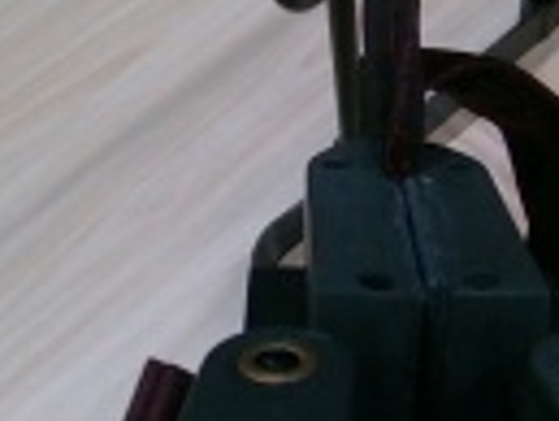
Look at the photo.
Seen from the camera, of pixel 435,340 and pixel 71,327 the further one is pixel 71,327.
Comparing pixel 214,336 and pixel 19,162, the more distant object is pixel 19,162.
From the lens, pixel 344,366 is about eight centimetres away.
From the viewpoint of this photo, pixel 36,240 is thirty-four centimetres away.
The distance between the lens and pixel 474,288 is nine centimetres.
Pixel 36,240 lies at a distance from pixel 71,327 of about four centimetres.
